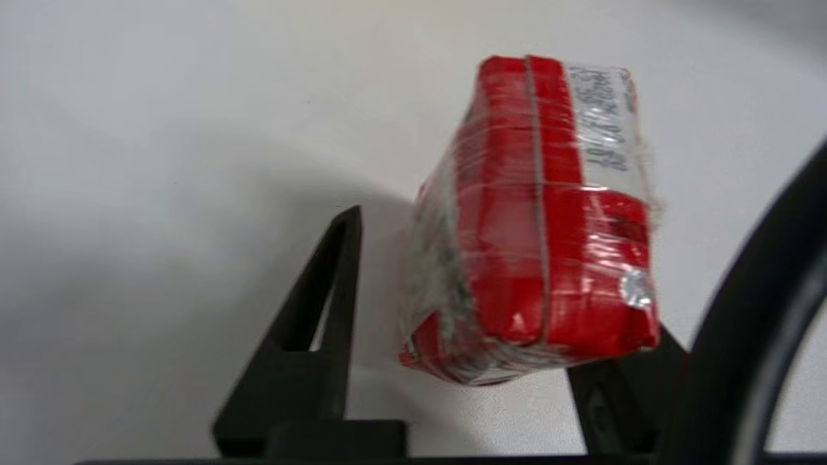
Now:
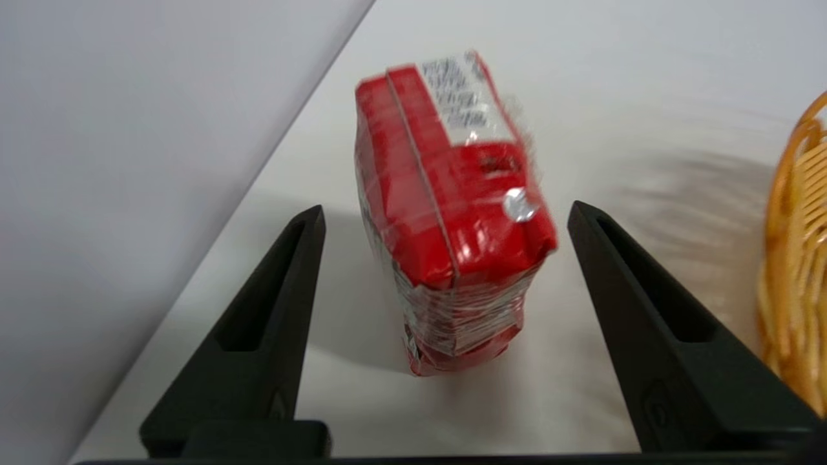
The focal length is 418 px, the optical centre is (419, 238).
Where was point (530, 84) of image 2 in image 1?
out of view
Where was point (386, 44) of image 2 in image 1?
out of view
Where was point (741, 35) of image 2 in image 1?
out of view
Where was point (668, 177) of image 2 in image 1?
out of view
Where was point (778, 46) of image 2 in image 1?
out of view
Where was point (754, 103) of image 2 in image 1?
out of view
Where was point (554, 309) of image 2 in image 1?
out of view
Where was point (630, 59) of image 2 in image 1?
out of view
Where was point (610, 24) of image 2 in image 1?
out of view
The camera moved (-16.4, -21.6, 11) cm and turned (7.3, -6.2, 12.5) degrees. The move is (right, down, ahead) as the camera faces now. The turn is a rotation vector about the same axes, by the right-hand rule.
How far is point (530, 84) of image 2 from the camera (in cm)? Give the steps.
Match in image 1: out of view, so can't triangulate
Estimated depth ≈ 21.0 cm
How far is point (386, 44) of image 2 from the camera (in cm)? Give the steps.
Match in image 1: out of view, so can't triangulate
Estimated depth ≈ 23.4 cm
